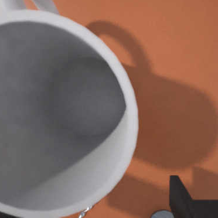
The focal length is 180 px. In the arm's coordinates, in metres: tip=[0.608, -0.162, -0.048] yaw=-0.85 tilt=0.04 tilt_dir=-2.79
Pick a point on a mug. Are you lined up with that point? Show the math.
Mug: at (45, 111)
Going straight down, the gripper lands at: (113, 165)
Offset right in the picture ≈ -0.048 m
Offset up in the picture ≈ 0.049 m
Picture right, in the arm's axes = (cos(yaw), sin(yaw)) = (cos(-0.85), sin(-0.85)) = (0.660, -0.751)
Picture up, in the arm's axes = (-sin(yaw), cos(yaw)) = (0.751, 0.660)
Move = offset right × picture right + offset up × picture up = -0.048 × (0.660, -0.751) + 0.049 × (0.751, 0.660) = (0.005, 0.068) m
New position = tip + move = (0.608, -0.162) + (0.005, 0.068) = (0.613, -0.094) m
Distance to move = √(0.005² + 0.068²) = 0.068 m
Lined up (within 0.02 m)? 0.068 ≥ 0.02, so no
